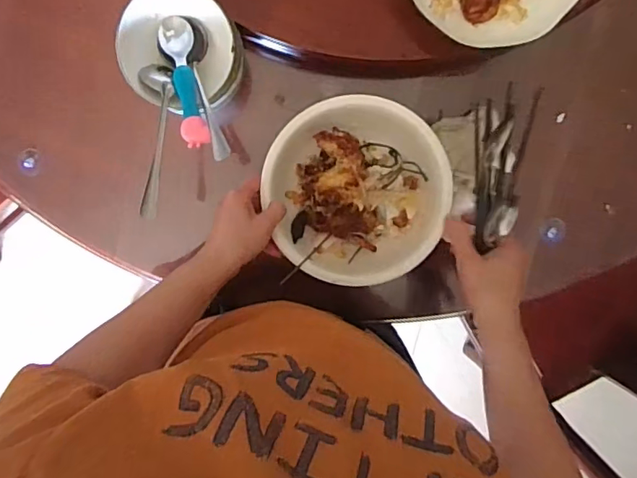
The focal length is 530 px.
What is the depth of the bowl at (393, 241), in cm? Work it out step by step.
Edges: (260, 190), (453, 190)
Real span parallel to the image plane ≈ 21.1 cm
Apparent span = 453 - 260 = 193 px
Depth = focal length × real span / apparent span = 530 × 21.1 / 193 = 57.9 cm
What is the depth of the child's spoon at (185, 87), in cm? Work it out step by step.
Edges: (172, 15), (192, 148)
Real span parallel to the image plane ≈ 13.2 cm
Apparent span = √((192 - 172)² + (148 - 15)²) = 134 px
Depth = focal length × real span / apparent span = 530 × 13.2 / 134 = 52.2 cm
